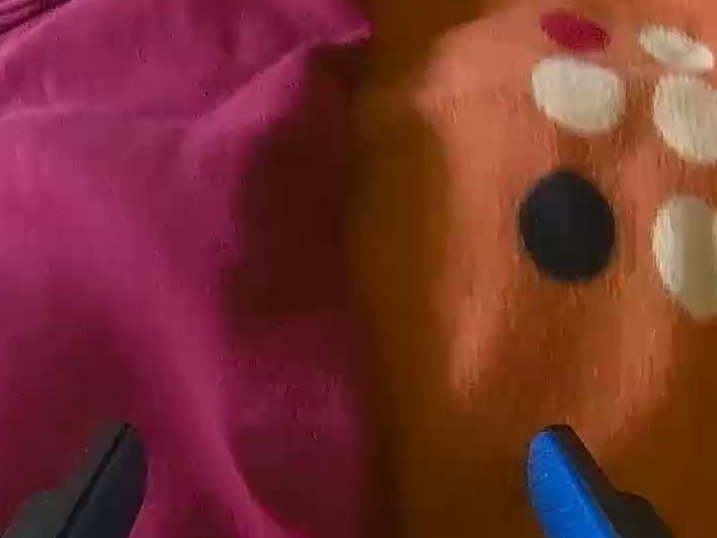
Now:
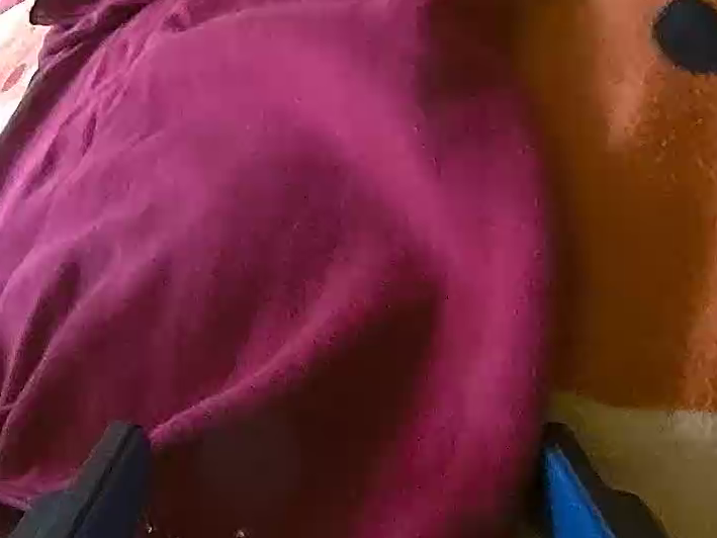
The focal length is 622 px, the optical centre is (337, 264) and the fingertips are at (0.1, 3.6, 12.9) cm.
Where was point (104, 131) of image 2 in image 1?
out of view
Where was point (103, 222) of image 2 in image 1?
out of view
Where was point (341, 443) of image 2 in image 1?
out of view
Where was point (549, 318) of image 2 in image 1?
out of view
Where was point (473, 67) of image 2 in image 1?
[295, 244]
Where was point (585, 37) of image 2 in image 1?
[435, 214]
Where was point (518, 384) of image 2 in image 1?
out of view
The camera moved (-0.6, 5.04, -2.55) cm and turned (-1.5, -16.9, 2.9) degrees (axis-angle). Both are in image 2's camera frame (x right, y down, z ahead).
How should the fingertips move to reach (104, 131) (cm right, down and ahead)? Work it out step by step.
Match in image 1: out of view, so can't triangulate
Estimated depth ≈ 27.2 cm
Right of the camera ≈ -10.9 cm
Down from the camera ≈ -6.2 cm
From the fingertips = (right, down, depth) − fingertips = (-10.9, -6.2, 27.2) − (0.1, 3.6, 12.9) = (-11.0, -9.8, 14.3) cm
Between the fingers? no
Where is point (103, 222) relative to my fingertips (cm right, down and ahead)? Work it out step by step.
Match in image 1: out of view, so can't triangulate
Estimated depth ≈ 22.3 cm
Right of the camera ≈ -8.8 cm
Down from the camera ≈ -1.6 cm
From the fingertips = (right, down, depth) − fingertips = (-8.8, -1.6, 22.3) − (0.1, 3.6, 12.9) = (-8.9, -5.2, 9.4) cm
Between the fingers? no
